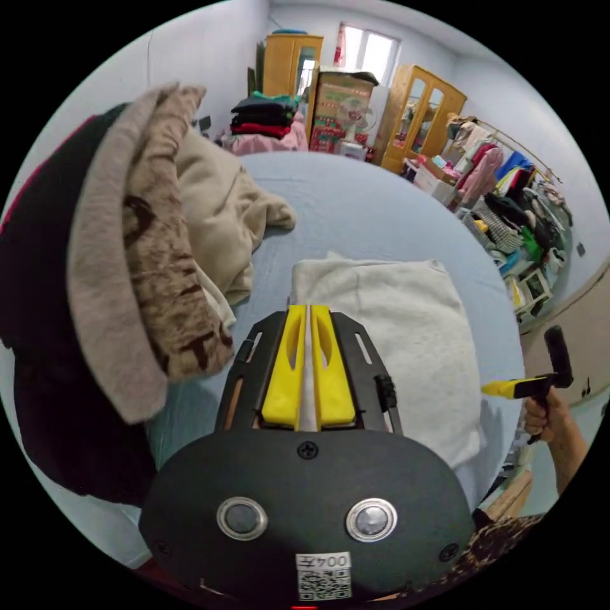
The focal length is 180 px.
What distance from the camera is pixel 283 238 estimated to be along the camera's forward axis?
1.059ft

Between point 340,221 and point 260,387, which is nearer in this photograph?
point 260,387

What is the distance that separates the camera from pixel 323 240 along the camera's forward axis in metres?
0.323

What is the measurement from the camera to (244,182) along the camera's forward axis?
1.109 ft

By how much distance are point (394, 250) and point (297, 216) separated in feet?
0.715

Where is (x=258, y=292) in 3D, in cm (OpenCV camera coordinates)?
(-7.5, -2.8, 27.3)

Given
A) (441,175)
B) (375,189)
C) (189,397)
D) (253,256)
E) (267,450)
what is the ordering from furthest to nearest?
(441,175), (375,189), (253,256), (189,397), (267,450)

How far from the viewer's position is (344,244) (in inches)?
12.63

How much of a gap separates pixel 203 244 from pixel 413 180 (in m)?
2.740

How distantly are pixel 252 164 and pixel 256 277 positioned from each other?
49.9 centimetres

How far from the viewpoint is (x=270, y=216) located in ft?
0.998

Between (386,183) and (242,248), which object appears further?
(386,183)

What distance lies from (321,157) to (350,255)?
54.7 centimetres

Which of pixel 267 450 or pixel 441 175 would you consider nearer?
pixel 267 450

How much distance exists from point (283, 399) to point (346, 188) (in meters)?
0.545

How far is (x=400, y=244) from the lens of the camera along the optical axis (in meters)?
0.346

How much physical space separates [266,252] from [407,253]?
29.0cm

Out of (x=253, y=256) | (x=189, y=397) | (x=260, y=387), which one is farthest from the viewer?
(x=253, y=256)

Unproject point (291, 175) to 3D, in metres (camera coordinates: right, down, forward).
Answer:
(-0.046, -0.409, 0.449)

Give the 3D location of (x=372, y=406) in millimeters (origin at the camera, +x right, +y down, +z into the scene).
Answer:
(26, 39, 63)

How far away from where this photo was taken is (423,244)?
0.358m

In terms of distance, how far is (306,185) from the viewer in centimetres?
42.3

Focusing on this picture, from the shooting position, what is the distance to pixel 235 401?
0.064 meters
